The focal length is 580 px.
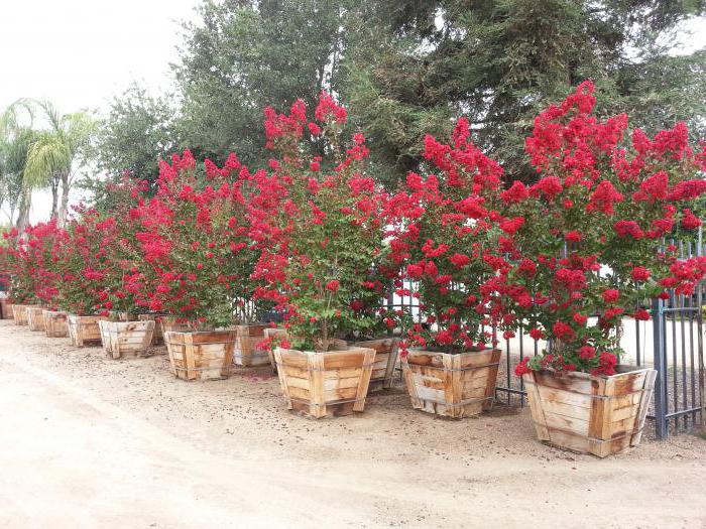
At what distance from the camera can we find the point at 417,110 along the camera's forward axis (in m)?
8.73

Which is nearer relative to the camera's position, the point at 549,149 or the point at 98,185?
the point at 549,149

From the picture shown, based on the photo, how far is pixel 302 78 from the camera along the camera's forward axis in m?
12.7

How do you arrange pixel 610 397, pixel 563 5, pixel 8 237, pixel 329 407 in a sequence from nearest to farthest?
pixel 610 397
pixel 329 407
pixel 563 5
pixel 8 237

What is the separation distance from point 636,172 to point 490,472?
7.66 feet

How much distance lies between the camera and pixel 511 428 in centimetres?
486

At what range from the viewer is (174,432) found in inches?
194

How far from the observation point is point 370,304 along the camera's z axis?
20.4ft

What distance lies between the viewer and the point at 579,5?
7555mm

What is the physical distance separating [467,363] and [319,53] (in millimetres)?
9634

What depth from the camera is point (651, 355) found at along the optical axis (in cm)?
903

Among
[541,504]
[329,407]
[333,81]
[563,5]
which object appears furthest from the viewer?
[333,81]

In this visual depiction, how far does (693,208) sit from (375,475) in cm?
434

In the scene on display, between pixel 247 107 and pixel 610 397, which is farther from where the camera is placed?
pixel 247 107

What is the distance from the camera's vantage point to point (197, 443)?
4.61 metres

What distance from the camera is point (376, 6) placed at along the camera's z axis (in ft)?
32.0

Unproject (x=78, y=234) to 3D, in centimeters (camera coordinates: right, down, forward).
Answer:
(-492, -54, 1037)

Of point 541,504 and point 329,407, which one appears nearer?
point 541,504

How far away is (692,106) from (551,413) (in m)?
5.15

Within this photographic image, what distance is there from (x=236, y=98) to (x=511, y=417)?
405 inches

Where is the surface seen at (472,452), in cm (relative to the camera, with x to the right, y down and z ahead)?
(88, 139, 428)

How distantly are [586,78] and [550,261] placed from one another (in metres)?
4.87

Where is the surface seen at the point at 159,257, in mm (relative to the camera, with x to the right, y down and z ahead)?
(-2390, -87, 7172)
